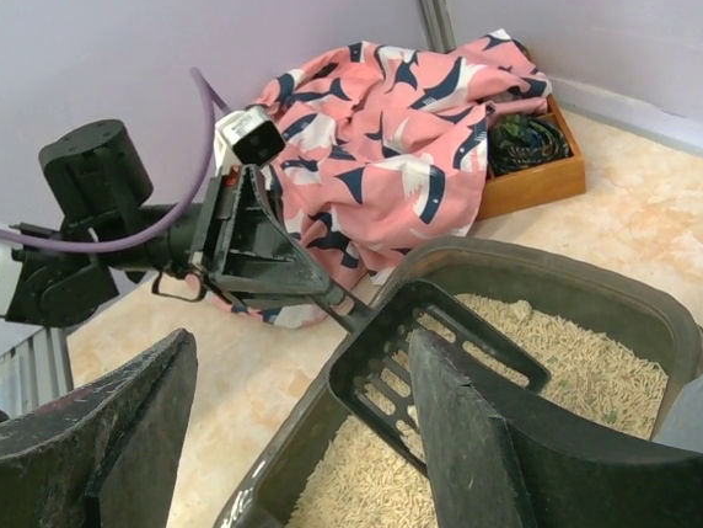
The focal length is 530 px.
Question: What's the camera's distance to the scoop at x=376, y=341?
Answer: 35.9 centimeters.

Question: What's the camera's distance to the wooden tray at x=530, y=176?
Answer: 55.7 centimeters.

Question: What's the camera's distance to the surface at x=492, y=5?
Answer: 73.2 centimeters.

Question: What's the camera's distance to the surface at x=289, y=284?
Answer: 37.4 centimeters.

